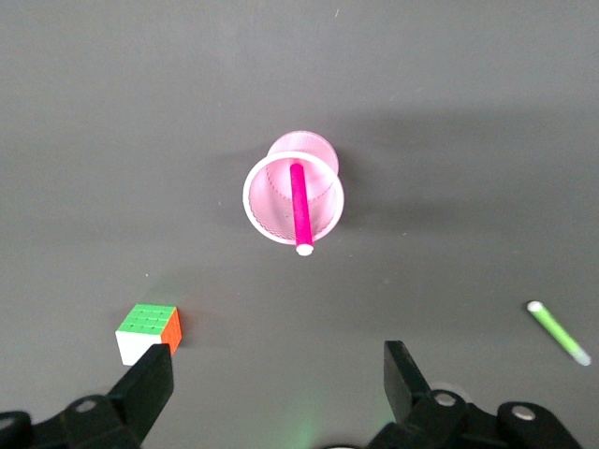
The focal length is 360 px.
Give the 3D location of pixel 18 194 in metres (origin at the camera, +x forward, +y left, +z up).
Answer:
(0.452, 0.358, 0.043)

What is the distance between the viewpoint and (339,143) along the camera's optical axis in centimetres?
39.4

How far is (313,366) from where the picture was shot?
0.551m

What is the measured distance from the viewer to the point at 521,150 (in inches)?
15.08

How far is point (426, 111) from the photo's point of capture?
37.3 centimetres

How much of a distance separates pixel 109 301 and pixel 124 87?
0.306 meters

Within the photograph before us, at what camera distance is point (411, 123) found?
379mm

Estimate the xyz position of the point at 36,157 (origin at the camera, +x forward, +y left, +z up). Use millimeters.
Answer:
(428, 316, 85)

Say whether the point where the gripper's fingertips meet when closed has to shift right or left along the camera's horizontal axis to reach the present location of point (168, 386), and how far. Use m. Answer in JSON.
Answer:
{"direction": "left", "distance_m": 0.044}

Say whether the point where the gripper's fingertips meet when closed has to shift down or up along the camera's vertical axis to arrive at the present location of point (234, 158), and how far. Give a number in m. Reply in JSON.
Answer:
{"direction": "up", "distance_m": 0.142}

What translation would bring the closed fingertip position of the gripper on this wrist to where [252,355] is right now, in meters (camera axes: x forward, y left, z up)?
(0.387, 0.066, -0.132)

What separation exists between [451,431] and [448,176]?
35.2 cm

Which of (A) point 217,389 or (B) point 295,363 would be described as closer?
(B) point 295,363

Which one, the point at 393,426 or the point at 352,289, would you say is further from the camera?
the point at 352,289

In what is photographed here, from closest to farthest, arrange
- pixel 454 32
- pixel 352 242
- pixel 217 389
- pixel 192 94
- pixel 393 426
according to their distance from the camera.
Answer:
1. pixel 393 426
2. pixel 454 32
3. pixel 192 94
4. pixel 352 242
5. pixel 217 389

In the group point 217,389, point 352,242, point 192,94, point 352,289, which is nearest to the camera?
point 192,94

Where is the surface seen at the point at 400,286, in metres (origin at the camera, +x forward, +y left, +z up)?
(0.473, -0.128, -0.076)

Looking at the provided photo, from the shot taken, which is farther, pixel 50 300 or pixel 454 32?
pixel 50 300

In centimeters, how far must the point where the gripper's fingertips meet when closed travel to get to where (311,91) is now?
29.1

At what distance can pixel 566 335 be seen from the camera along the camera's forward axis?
476 mm

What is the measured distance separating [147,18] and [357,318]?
0.429 m

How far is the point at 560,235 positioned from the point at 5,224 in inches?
27.48

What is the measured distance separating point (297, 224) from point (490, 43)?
252 mm

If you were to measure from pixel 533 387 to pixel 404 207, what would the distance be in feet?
1.194

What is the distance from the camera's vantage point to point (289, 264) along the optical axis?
47.1 centimetres

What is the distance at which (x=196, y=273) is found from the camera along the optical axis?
48.9 centimetres

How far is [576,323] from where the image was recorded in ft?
1.569
